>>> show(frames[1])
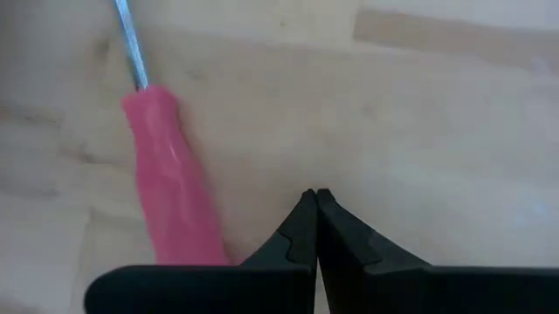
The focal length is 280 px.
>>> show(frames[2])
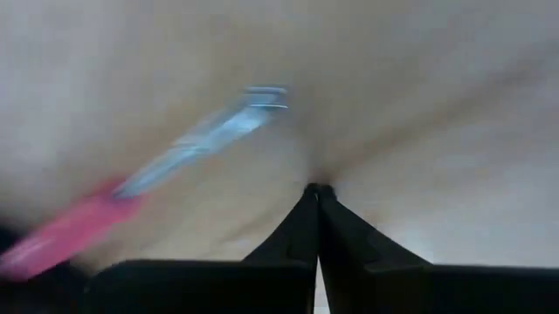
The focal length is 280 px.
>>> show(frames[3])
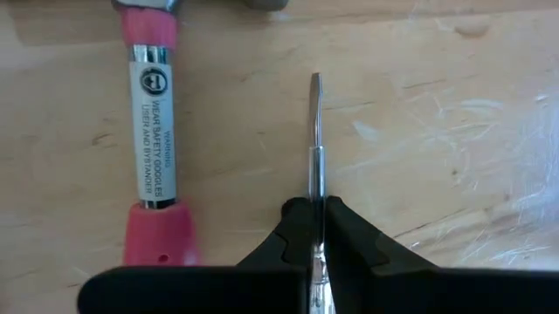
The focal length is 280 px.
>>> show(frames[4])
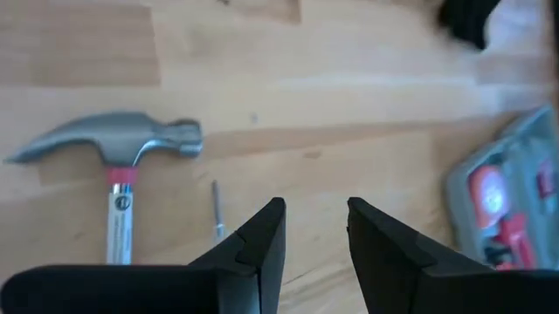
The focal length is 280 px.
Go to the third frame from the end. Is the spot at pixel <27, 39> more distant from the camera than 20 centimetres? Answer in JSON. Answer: {"value": false}
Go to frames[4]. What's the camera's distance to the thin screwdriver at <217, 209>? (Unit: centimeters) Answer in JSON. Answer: {"value_cm": 16.8}
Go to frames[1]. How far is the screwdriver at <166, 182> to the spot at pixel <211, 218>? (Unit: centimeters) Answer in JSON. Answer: {"value_cm": 2.4}
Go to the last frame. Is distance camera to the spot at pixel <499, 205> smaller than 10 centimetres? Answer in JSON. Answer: {"value": false}
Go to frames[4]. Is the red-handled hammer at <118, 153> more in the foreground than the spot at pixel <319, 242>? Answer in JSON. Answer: {"value": true}
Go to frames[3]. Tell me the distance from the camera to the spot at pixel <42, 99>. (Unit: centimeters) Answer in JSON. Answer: {"value_cm": 7.6}
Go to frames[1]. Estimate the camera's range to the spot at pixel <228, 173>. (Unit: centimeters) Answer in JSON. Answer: {"value_cm": 11.7}
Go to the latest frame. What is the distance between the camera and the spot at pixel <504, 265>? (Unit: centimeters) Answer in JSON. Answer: {"value_cm": 29.2}
